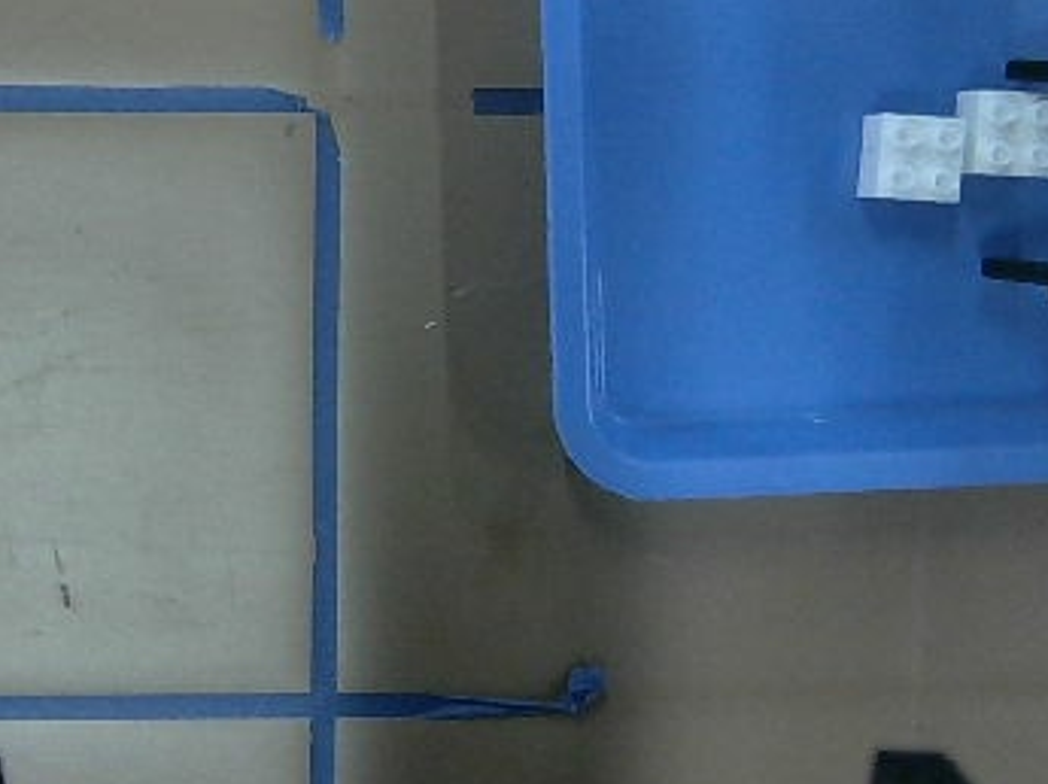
(1) Left or right: in which direction does the white block at (x=912, y=153) need to move to be horizontally centred, with the camera kept still?
Solution: left
(2) Check this for me: is the white block at (x=912, y=153) narrower than 9 cm? Write 1 for yes and 0 for no.
Solution: 1
